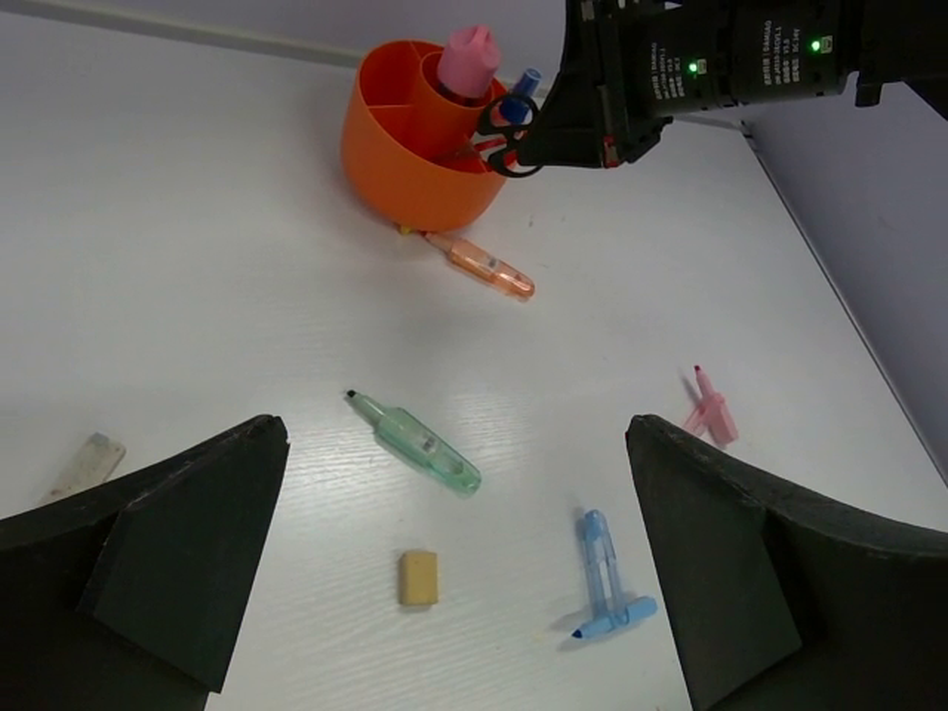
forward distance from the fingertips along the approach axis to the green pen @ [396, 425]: 145 millimeters
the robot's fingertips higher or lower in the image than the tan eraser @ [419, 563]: higher
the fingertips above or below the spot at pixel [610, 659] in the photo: above
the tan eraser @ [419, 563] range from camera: 381 millimeters
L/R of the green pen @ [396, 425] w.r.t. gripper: left
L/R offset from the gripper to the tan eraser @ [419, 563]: 32 millimeters left
